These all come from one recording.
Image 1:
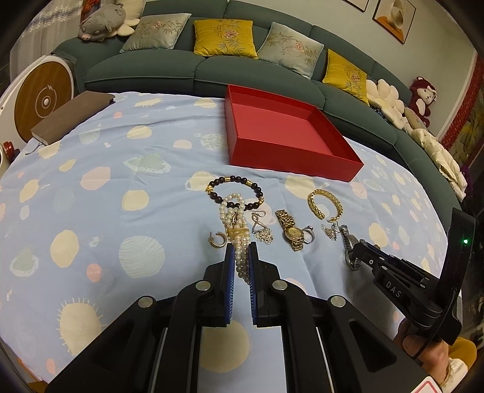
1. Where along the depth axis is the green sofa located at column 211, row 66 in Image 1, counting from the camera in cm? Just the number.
75.0
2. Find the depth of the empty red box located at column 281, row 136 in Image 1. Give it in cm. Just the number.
36.3
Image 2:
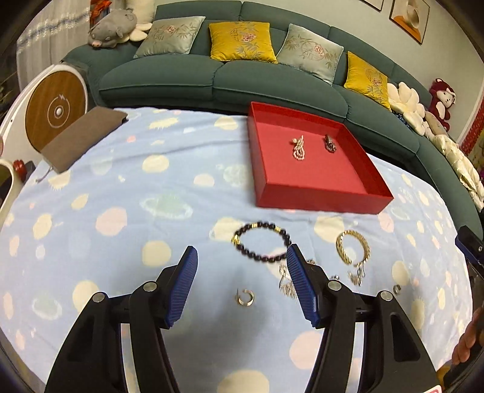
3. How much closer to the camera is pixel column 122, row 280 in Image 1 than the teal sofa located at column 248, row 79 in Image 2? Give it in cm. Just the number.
60.7
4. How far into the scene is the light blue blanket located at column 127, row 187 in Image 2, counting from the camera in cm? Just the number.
23.4
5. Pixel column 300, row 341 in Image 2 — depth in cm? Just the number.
15.4
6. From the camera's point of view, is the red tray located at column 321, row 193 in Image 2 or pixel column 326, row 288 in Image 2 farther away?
red tray located at column 321, row 193 in Image 2
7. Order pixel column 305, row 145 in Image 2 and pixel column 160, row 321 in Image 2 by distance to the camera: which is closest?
pixel column 160, row 321 in Image 2
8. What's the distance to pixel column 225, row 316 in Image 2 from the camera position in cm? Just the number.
16.2
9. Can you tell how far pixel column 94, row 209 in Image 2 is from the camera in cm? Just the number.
20.2
